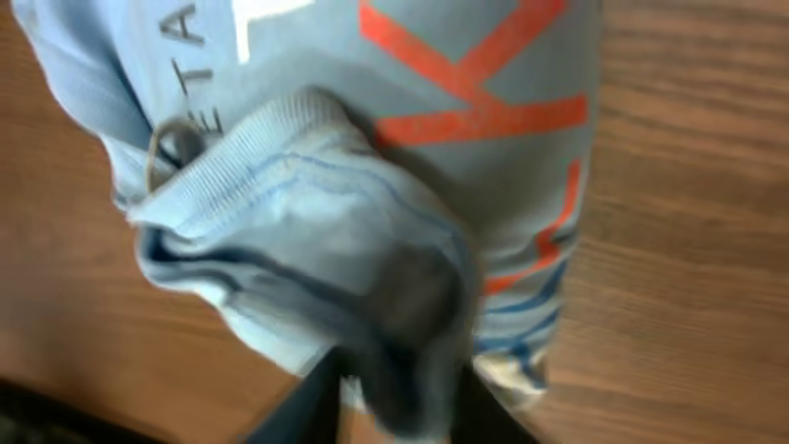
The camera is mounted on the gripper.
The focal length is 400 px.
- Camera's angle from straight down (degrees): 31
